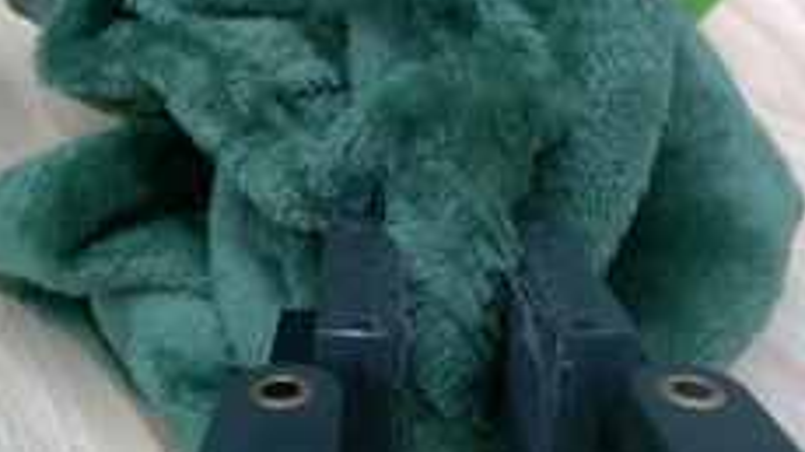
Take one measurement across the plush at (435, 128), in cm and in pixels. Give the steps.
Real size ≈ 15.5 cm
Endpoints: (17, 6), (793, 233)
Size in pixels = √((793 - 17)² + (233 - 6)²) = 809 px
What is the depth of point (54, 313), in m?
0.17
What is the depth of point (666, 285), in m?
0.11
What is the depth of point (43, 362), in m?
0.17
